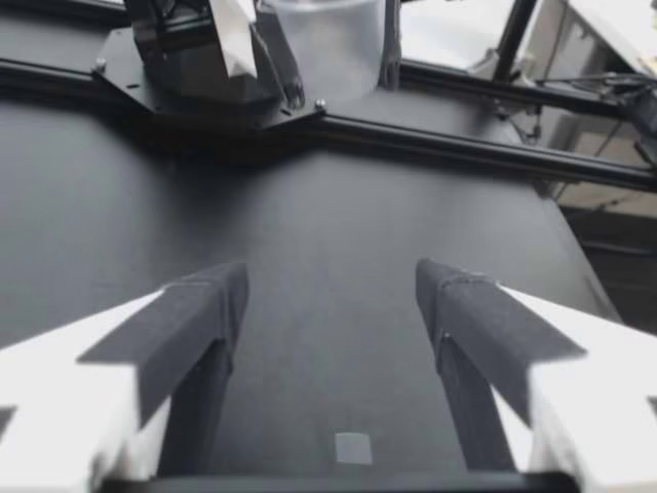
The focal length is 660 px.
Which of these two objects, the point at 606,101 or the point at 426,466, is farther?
the point at 606,101

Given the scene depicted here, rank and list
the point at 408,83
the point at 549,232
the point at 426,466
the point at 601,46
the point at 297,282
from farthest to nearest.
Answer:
1. the point at 601,46
2. the point at 408,83
3. the point at 549,232
4. the point at 297,282
5. the point at 426,466

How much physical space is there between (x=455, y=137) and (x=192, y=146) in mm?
240

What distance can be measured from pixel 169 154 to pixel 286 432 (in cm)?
26.6

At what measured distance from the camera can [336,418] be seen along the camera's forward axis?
0.354m

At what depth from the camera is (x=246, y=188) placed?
1.650 ft

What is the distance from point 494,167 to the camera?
2.016ft

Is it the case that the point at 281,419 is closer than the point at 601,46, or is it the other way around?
the point at 281,419

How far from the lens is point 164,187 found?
1.580ft

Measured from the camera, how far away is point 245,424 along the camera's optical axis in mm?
339

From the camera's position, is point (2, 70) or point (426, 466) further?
point (2, 70)

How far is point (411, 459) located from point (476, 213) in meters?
0.255

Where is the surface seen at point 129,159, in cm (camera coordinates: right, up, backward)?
(-16.7, 6.4, -49.9)

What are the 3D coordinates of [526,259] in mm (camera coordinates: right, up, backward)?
(137, -13, -508)

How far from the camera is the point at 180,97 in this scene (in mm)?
539

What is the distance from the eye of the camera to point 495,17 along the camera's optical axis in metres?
0.758

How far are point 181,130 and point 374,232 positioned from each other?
0.616ft

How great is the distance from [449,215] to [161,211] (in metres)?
0.226

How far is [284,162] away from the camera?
0.543m

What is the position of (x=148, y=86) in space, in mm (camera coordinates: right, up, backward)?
(-165, 129, -538)

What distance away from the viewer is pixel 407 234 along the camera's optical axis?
50.0cm

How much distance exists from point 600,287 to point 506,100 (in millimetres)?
322

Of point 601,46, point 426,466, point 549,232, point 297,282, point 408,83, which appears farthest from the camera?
point 601,46
